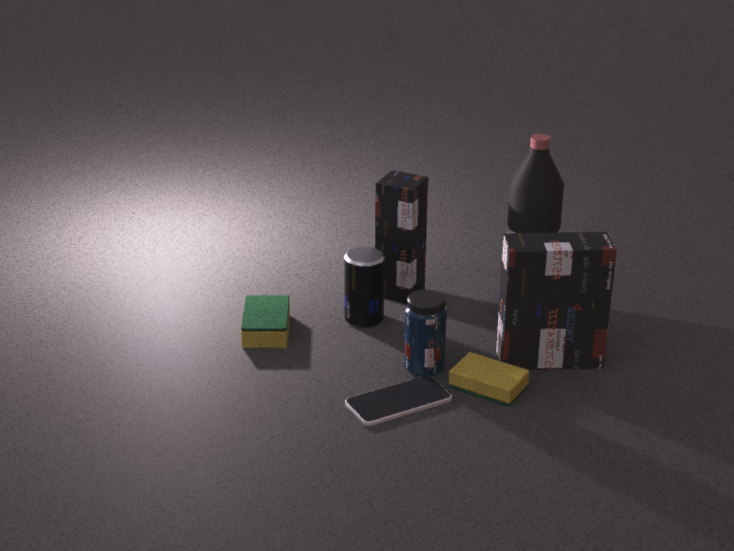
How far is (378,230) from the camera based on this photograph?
2.091m

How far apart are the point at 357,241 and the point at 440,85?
934mm

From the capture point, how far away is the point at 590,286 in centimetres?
187.5

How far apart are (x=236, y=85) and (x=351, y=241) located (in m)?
0.951

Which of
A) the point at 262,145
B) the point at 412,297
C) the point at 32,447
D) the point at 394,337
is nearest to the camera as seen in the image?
the point at 32,447

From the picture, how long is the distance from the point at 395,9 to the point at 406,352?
82.67 inches

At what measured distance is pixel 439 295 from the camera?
1894 millimetres

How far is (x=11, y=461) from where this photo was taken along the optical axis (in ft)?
5.637

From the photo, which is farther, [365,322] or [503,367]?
[365,322]

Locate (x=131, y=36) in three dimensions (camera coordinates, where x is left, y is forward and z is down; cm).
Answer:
(67.1, 352.7, -68.2)

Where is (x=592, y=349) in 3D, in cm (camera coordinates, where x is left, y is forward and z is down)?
(-35.1, 192.7, 11.5)

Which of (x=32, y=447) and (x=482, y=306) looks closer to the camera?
(x=32, y=447)

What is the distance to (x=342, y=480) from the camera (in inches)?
66.30

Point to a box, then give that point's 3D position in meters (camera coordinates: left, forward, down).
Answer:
(555, 299), at (-0.287, 1.883, 0.037)

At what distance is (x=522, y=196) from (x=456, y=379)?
0.326m

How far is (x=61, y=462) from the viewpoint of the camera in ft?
5.633

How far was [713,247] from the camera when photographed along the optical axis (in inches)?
91.88

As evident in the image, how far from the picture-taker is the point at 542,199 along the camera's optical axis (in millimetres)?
1979
